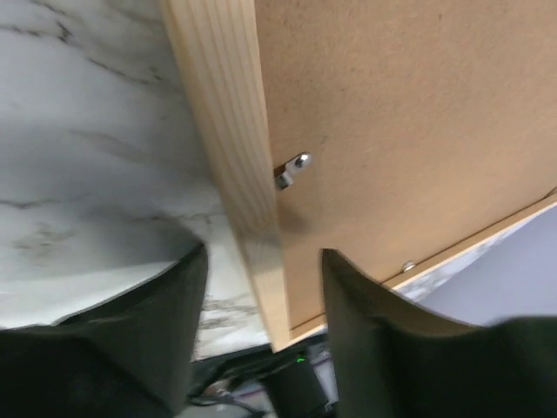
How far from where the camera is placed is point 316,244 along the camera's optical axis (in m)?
0.18

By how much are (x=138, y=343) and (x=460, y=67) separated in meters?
0.13

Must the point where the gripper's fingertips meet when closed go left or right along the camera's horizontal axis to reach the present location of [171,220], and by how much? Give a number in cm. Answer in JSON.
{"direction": "left", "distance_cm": 3.4}

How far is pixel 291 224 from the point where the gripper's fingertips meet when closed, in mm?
18

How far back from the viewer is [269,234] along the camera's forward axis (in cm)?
14.3

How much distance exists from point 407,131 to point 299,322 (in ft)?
0.58

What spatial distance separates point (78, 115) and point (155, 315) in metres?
0.05

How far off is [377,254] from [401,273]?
0.07 meters

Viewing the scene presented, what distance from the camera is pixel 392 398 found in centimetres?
6.5

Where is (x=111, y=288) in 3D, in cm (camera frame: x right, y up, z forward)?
(-7.1, -3.2, 14.1)

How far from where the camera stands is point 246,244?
0.14 meters

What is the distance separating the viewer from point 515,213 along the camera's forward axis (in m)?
0.33

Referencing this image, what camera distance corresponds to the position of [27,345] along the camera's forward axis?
0.136ft

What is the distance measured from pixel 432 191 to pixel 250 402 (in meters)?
0.36

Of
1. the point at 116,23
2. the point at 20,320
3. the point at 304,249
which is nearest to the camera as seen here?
the point at 116,23

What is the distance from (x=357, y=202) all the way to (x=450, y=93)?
0.06 m

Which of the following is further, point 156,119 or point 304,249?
point 304,249

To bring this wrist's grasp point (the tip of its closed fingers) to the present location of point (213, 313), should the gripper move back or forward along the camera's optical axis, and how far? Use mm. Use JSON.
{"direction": "forward", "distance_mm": 61}

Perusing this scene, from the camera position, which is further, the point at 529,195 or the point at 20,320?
the point at 529,195

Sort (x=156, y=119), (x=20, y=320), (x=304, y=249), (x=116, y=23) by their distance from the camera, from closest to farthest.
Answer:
(x=116, y=23) < (x=156, y=119) < (x=20, y=320) < (x=304, y=249)

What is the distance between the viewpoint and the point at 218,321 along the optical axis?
8.79 inches

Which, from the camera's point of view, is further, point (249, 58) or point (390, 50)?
point (390, 50)

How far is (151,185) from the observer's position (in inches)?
4.28

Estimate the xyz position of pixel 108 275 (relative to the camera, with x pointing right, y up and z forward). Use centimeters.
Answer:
(-6.8, -2.5, 13.4)

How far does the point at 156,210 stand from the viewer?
0.12 m

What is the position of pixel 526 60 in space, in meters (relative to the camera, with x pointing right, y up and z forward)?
(0.100, 0.062, 0.137)

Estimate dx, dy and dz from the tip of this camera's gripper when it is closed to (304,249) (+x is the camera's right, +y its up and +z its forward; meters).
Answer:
(0.019, 0.000, 0.029)
